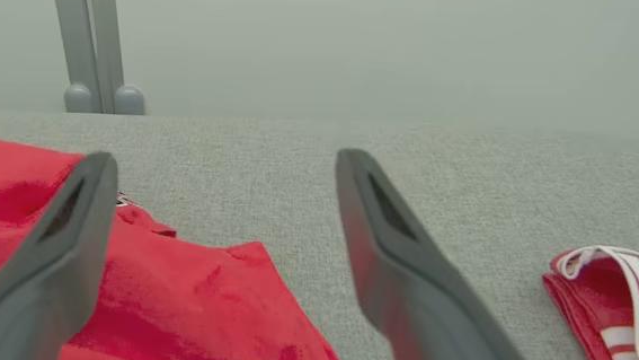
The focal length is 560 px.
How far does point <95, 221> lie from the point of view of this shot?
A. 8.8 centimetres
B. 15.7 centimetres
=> A
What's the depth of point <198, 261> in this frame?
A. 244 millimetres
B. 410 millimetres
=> A
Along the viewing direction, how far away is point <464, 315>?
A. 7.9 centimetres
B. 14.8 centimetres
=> A
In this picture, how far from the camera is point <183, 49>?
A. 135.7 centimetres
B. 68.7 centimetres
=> B
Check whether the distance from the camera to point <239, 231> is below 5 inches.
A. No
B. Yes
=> A
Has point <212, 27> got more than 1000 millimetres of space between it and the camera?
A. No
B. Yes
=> A
